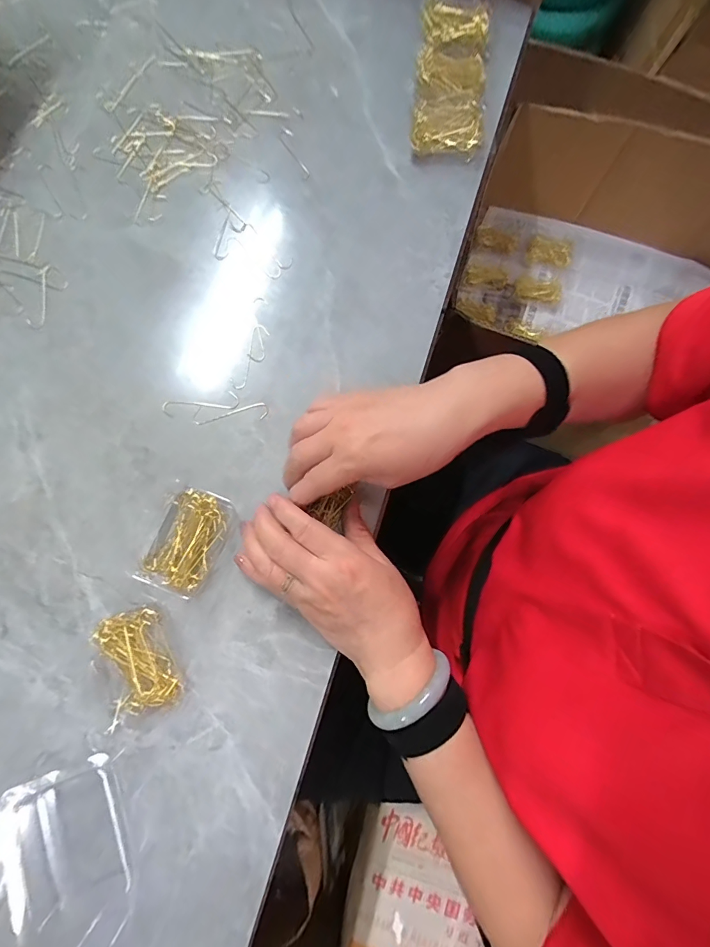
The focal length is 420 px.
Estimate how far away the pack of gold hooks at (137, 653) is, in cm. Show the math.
Edge pixels: (121, 613), (156, 710)
Physical size ≈ 7.6 cm
Size in the image = sqrt((156 - 121)^2 + (710 - 613)^2) = 103 px
Distance from the camera = focal length * physical size / size in the image = 420 * 7.6 / 103 = 31.0 cm
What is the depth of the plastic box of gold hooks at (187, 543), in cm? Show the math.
Edge pixels: (213, 493), (165, 588)
Physical size ≈ 8.2 cm
Size in the image = sqrt((213 - 165)^2 + (588 - 493)^2) = 106 px
Distance from the camera = focal length * physical size / size in the image = 420 * 8.2 / 106 = 32.5 cm
